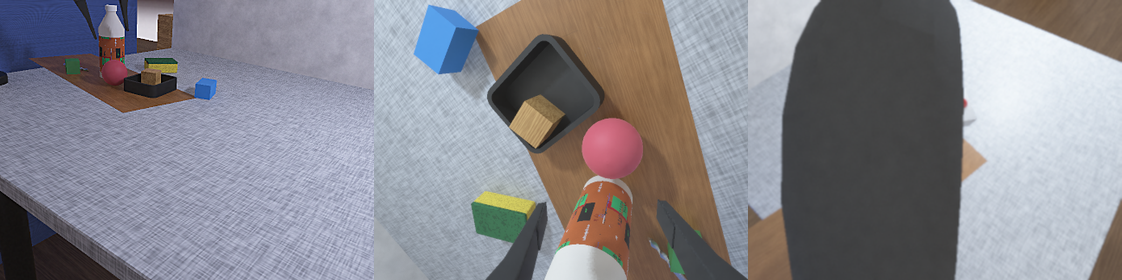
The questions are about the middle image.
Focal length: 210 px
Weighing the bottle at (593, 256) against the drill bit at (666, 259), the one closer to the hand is the bottle.
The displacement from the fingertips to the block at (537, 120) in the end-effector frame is 2.6 inches left, 1.6 inches up and 4.0 inches forward.
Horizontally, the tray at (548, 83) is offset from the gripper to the left.
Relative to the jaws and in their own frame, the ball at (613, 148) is 0.6 inches right, 0.9 inches up and 2.4 inches forward.
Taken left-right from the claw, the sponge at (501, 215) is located 5.4 inches left.
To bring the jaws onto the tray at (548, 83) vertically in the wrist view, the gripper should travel 3.2 inches up.
